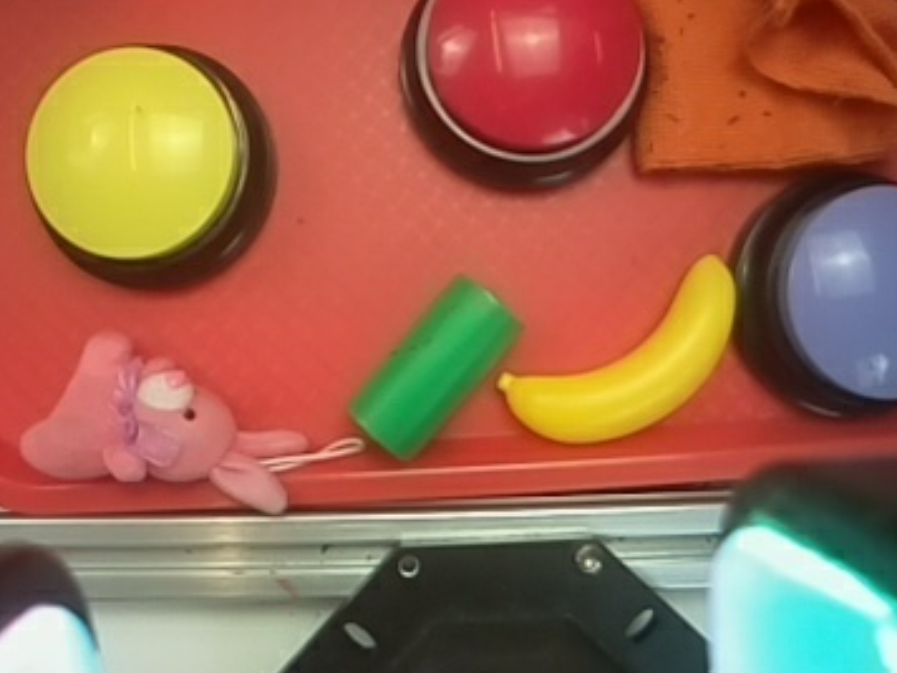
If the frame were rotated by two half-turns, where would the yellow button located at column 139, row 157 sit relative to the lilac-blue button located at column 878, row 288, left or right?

left

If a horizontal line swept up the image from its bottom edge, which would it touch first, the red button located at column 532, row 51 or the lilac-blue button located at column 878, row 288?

the lilac-blue button

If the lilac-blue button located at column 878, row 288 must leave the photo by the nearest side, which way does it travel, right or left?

right

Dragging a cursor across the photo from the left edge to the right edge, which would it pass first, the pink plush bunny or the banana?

the pink plush bunny

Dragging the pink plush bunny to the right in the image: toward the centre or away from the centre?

toward the centre

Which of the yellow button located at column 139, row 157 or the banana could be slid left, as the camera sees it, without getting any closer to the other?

the yellow button

